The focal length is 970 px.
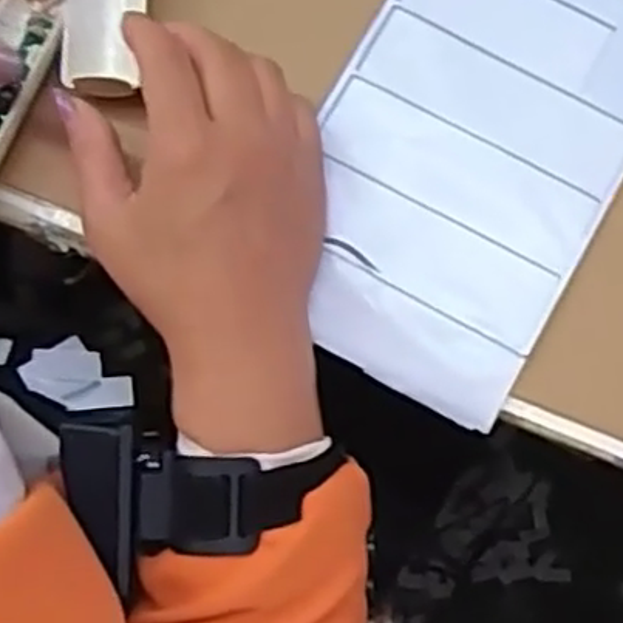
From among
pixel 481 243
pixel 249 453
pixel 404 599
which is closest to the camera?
pixel 249 453

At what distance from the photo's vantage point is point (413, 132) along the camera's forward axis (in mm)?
413

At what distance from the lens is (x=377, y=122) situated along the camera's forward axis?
41.6 centimetres

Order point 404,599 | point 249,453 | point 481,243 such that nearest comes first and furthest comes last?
point 249,453
point 481,243
point 404,599

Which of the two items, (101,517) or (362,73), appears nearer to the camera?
(101,517)

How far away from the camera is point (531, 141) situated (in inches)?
15.95

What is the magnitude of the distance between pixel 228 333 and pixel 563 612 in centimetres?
82.4

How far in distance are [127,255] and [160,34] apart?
93 mm

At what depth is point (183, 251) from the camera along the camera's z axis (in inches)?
14.38

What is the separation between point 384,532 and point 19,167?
77.0 centimetres

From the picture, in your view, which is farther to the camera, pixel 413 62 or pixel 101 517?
pixel 413 62

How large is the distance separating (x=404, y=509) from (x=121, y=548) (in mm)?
766

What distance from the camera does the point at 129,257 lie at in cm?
37.6

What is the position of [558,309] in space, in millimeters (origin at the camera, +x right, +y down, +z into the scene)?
(102, -1, 389)

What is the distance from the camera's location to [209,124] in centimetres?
36.3

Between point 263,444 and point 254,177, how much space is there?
98mm

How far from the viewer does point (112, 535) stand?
0.368 metres

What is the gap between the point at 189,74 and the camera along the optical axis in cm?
38.2

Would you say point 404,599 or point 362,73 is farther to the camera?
point 404,599

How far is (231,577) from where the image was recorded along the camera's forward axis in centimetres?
35.6

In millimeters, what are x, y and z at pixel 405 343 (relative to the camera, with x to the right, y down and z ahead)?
(39, 13, 397)

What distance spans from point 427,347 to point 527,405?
48 millimetres

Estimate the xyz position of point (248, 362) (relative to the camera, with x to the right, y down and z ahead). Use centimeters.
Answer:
(-2.2, 1.9, 36.3)
